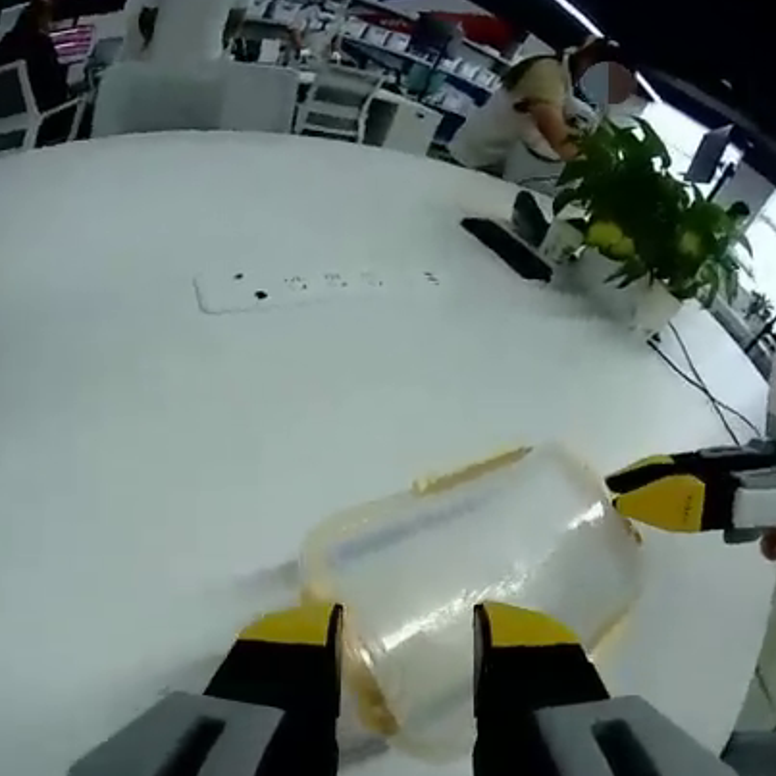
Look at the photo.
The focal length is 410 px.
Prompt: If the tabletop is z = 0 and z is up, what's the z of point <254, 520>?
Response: roughly 0.0 centimetres

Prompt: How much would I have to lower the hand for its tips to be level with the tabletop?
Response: roughly 9.1 centimetres

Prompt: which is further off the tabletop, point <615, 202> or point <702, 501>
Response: point <615, 202>

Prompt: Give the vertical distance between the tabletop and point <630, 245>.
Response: roughly 13.4 centimetres

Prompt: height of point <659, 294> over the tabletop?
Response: roughly 9.6 centimetres

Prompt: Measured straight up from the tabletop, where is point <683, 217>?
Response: roughly 22.4 centimetres

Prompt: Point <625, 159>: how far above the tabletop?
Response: roughly 24.4 centimetres

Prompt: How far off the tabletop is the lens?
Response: roughly 21.0 centimetres

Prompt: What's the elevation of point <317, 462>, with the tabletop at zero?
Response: roughly 0.0 centimetres

